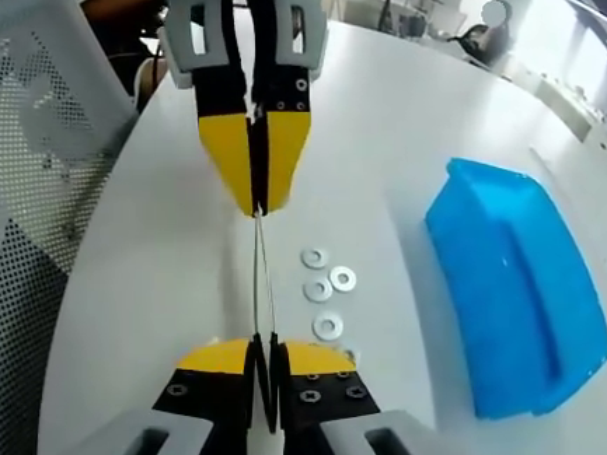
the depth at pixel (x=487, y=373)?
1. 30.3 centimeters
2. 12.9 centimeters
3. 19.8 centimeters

2

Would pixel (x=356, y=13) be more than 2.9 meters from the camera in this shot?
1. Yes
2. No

2

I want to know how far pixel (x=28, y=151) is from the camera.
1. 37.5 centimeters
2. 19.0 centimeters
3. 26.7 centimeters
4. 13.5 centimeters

4

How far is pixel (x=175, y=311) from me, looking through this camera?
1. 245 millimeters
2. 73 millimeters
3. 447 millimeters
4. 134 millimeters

4

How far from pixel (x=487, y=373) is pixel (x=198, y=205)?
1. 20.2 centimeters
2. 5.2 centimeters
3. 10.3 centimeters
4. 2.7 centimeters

1

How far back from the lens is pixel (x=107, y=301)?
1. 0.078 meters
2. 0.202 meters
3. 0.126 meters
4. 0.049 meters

3

